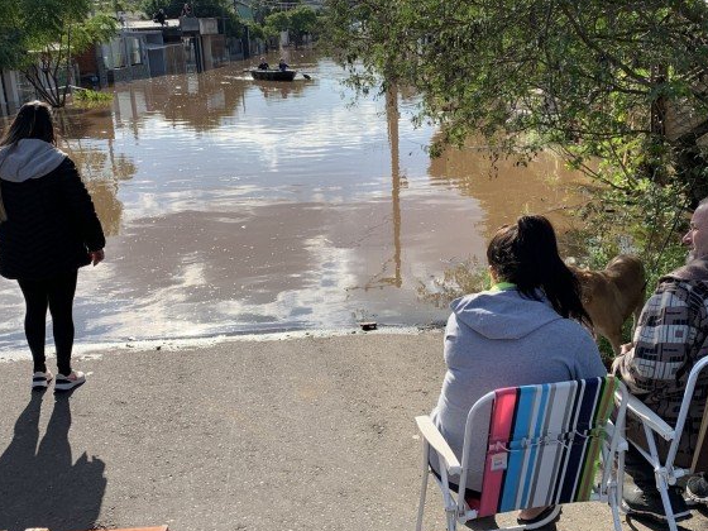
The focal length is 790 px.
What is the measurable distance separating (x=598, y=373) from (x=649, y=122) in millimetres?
3845

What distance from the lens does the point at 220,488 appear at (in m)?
3.58

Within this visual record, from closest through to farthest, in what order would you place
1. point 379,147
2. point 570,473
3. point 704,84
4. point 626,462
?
point 570,473 → point 626,462 → point 704,84 → point 379,147

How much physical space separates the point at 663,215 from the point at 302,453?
10.7ft

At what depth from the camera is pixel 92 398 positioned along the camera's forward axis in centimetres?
455

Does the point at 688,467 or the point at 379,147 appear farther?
the point at 379,147

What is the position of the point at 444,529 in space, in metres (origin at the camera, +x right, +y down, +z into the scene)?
(0.37, 1.07, 3.22)

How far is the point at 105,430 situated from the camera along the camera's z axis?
4.17 m

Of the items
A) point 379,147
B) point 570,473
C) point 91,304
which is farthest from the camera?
point 379,147

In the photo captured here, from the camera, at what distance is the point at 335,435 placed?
403cm

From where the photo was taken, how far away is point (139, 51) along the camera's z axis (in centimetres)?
4592

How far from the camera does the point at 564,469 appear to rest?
2.66 meters

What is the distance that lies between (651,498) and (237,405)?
222cm

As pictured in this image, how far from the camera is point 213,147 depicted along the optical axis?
1671cm

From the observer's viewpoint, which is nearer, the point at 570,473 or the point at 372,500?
the point at 570,473

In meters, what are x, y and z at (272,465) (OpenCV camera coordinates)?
(-0.38, 0.95, 3.76)

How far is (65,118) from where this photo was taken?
2400 cm

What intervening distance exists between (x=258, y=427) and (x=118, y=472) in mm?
725

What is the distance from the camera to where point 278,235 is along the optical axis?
9.39 m

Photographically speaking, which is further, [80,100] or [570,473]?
[80,100]

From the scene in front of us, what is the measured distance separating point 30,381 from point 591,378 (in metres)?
3.56

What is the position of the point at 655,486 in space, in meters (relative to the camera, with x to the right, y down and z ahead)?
(1.25, 0.92, 3.26)

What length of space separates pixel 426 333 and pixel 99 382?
2.17 metres
